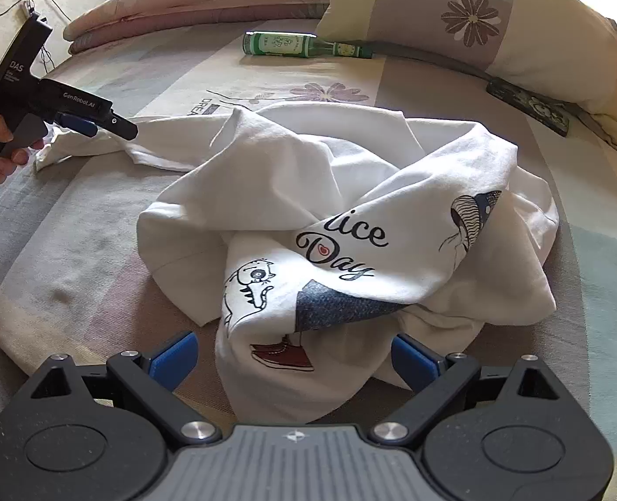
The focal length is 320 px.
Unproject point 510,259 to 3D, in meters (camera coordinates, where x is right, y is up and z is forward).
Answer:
(0.131, -0.005, 0.184)

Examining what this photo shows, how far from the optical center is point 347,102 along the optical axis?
0.42m

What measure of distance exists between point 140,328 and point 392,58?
0.59m

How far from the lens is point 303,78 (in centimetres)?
47.5

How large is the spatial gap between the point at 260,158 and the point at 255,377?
0.436 ft

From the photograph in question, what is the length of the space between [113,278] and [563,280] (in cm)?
41.0

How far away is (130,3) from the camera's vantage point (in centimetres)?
74.1

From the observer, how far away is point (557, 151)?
36.1cm

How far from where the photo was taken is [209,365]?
0.21m

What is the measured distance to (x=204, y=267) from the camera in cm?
22.7

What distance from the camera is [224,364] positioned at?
0.16 m

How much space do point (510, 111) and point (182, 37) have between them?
813 millimetres

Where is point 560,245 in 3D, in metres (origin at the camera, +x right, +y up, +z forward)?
(0.255, 0.008, 0.258)

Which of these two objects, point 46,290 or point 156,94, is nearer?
point 46,290

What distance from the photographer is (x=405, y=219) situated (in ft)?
0.60

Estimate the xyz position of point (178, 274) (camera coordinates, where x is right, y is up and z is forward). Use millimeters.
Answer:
(-96, -18, 229)

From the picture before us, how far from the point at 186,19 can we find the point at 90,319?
38.71 inches

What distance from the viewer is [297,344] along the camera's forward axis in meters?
0.18

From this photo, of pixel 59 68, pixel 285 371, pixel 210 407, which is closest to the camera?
pixel 285 371

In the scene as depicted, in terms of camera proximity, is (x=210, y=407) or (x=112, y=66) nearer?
(x=210, y=407)

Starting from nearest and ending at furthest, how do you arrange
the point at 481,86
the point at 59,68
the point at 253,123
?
the point at 253,123, the point at 481,86, the point at 59,68

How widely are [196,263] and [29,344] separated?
0.644 feet

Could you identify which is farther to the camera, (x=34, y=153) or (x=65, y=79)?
(x=65, y=79)
